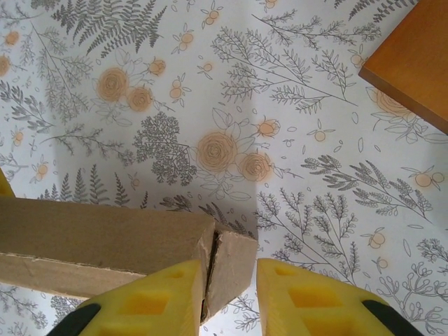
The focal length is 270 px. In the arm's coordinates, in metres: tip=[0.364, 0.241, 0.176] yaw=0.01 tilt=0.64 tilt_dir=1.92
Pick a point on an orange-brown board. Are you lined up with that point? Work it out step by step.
Orange-brown board: at (413, 66)
Going straight down, the gripper lands at: (270, 233)
Gap right in the picture ≈ 0.123 m
Gap up in the picture ≈ 0.132 m
Picture right, in the arm's axes = (cos(yaw), sin(yaw)) = (cos(0.01), sin(0.01)) = (1.000, 0.010)
Picture up, in the arm's axes = (-sin(yaw), cos(yaw)) = (-0.010, 1.000)
Move = gap right × picture right + gap up × picture up = 0.123 × (1.000, 0.010) + 0.132 × (-0.010, 1.000) = (0.122, 0.133) m
New position = tip + move = (0.364, 0.241) + (0.122, 0.133) = (0.486, 0.374) m
Length of the move = √(0.122² + 0.133²) = 0.180 m
Lined up (within 0.02 m)? 0.180 ≥ 0.02, so no
